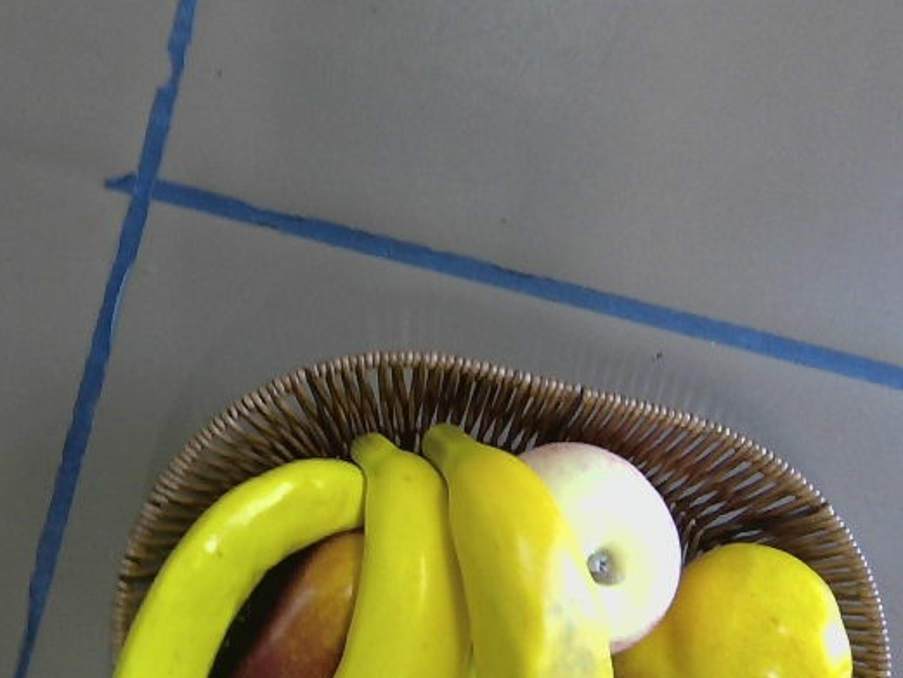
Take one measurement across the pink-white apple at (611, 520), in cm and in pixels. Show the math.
Real size ≈ 7.0 cm
Edge pixels: (575, 443), (658, 618)
Apparent size = sqrt((658 - 575)^2 + (618 - 443)^2) = 194 px
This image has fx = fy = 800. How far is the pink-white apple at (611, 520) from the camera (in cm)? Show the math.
Depth = focal length * real size / apparent size = 800 * 7.0 / 194 = 28.9 cm
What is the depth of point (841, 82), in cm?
35.4
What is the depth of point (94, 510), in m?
0.368
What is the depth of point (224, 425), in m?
0.320
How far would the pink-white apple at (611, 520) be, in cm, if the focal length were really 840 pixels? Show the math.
Depth = focal length * real size / apparent size = 840 * 7.0 / 194 = 30.3 cm
